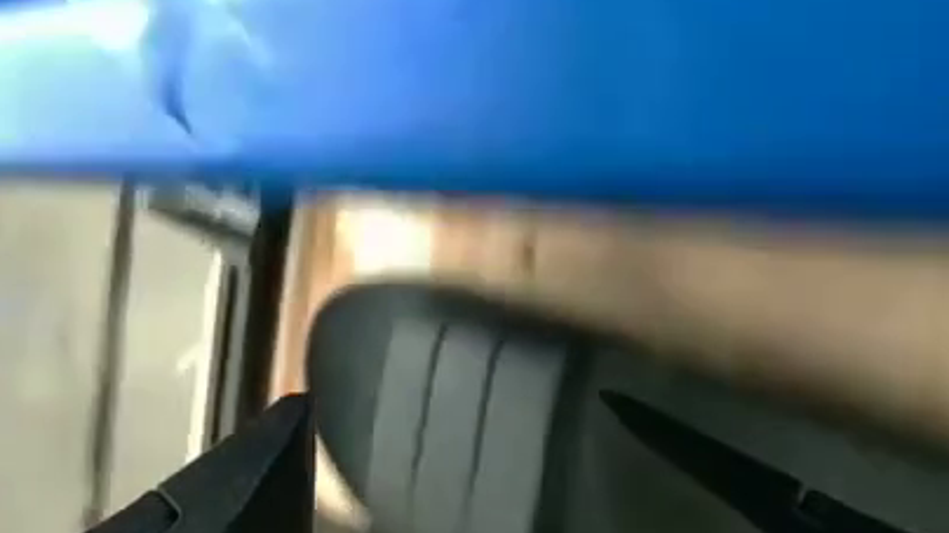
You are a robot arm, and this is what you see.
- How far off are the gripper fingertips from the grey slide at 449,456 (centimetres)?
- 11.7 centimetres
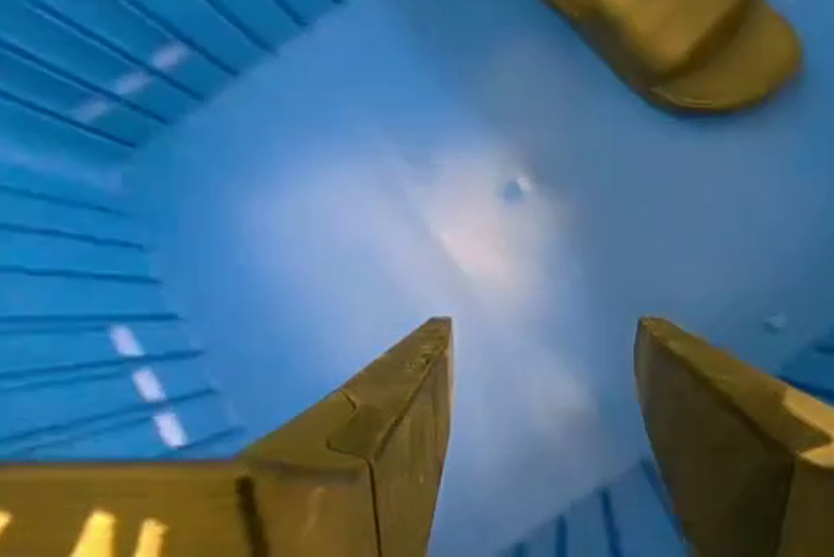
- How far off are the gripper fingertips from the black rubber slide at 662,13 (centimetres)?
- 27.9 centimetres
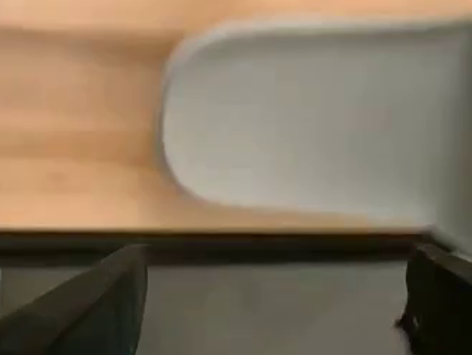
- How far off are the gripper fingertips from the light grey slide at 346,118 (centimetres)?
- 13.1 centimetres
